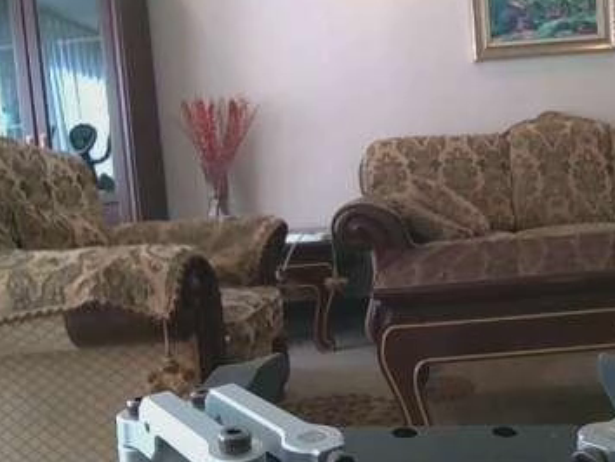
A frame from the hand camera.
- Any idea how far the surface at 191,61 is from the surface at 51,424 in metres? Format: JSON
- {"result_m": 2.65}
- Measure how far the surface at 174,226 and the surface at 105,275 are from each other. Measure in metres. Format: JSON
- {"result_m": 1.01}
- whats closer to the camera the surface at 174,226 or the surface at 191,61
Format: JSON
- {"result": "surface at 174,226"}
